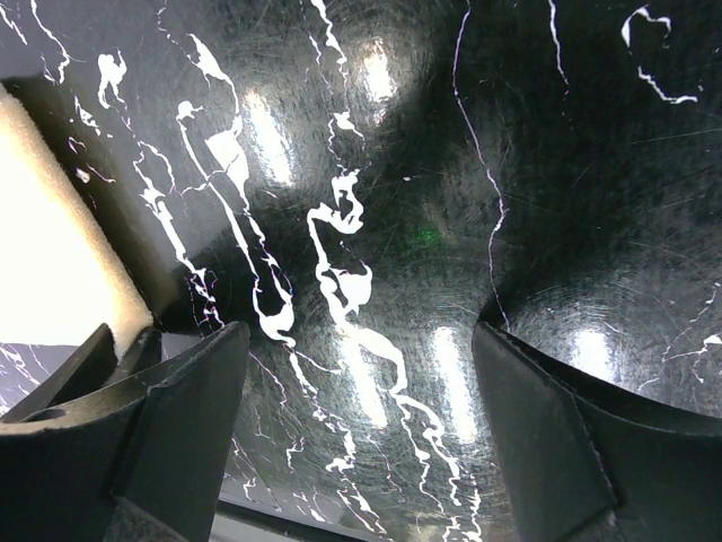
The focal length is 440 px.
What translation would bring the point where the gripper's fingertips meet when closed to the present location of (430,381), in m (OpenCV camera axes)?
(0.027, 0.022, 0.026)

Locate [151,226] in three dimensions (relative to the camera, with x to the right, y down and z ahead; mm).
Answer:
(-90, -21, 184)

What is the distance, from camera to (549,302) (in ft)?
0.438

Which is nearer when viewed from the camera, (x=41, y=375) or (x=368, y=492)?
(x=368, y=492)

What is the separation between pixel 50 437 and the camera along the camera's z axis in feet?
0.186

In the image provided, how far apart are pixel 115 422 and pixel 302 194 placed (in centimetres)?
9.2

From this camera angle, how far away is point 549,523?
0.296 ft

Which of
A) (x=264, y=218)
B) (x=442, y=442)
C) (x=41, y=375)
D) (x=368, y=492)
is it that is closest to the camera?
(x=264, y=218)

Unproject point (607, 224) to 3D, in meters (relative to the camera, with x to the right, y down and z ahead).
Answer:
(0.063, -0.013, 0.114)

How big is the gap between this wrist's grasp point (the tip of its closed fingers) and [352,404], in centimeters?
6.9

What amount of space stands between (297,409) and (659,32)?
205 mm

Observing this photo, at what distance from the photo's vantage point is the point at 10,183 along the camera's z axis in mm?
176

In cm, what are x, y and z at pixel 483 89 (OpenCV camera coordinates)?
(2.9, -4.5, 10.6)

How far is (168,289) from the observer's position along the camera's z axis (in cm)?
20.7

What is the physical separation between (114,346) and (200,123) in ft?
0.440

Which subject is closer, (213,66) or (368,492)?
(213,66)

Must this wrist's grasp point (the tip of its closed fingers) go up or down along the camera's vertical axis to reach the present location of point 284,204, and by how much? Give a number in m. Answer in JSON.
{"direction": "up", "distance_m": 0.044}

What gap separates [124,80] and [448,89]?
0.109 meters

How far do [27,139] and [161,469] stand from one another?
154 millimetres

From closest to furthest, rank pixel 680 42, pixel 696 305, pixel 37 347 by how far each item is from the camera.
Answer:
1. pixel 680 42
2. pixel 696 305
3. pixel 37 347

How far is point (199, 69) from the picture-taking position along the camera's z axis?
132 mm

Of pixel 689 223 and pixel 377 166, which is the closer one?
pixel 689 223

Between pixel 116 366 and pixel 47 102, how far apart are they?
0.124 metres

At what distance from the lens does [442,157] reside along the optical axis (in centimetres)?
12.0

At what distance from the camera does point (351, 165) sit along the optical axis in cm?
13.2

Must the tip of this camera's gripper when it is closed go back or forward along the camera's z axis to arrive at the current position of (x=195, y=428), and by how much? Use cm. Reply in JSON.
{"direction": "back", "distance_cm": 4.7}

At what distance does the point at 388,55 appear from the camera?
0.110 m
